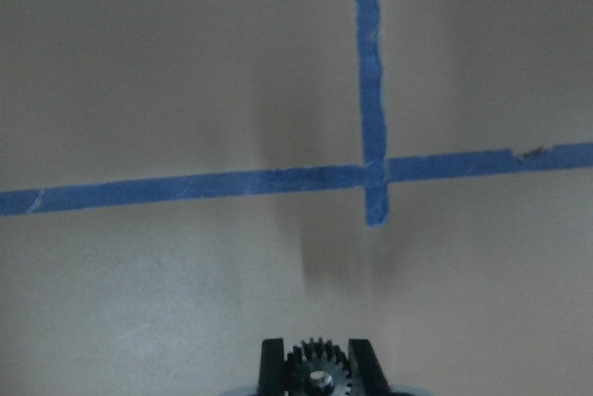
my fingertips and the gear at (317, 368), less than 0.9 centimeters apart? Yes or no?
No
